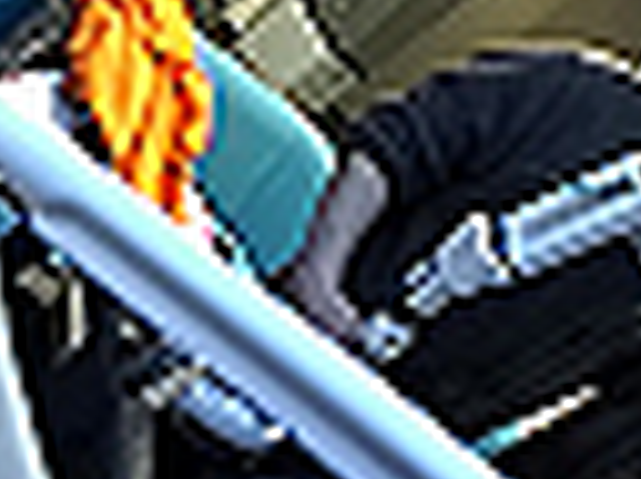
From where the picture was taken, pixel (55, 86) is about 1.51 metres away.
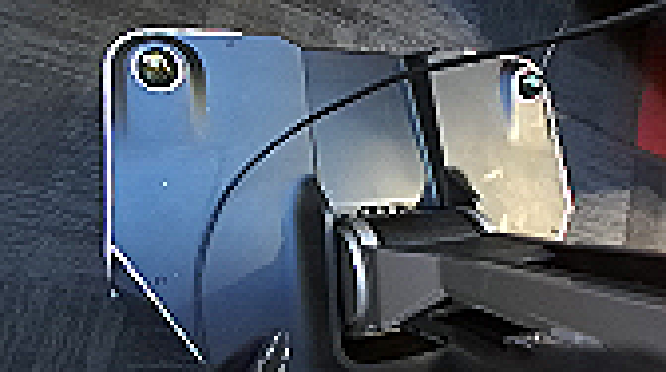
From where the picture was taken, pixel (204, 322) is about 0.37 metres away.
